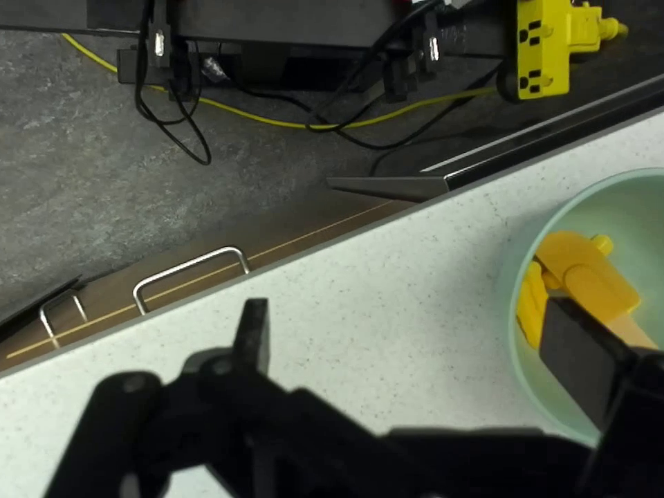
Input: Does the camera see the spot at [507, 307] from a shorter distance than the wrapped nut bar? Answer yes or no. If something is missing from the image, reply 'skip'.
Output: skip
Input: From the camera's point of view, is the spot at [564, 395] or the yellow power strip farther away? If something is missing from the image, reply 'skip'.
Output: The yellow power strip.
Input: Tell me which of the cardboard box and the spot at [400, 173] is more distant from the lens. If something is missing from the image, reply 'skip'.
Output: skip
